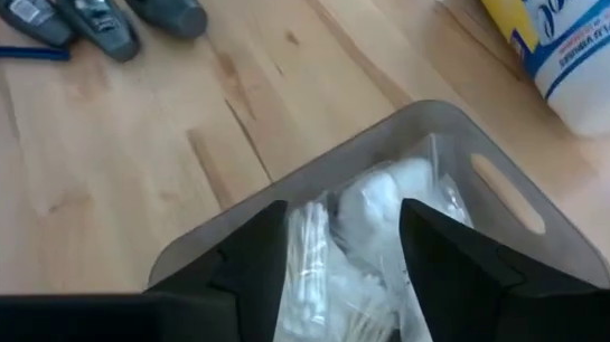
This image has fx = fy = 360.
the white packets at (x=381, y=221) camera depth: 22.1 centimetres
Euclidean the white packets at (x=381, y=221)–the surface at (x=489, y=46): 21.9 centimetres
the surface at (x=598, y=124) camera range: 25.1 centimetres
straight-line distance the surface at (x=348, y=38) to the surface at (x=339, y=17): 3.0 centimetres
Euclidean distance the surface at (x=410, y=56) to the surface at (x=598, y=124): 15.5 centimetres
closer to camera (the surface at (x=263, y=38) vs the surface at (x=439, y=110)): the surface at (x=439, y=110)
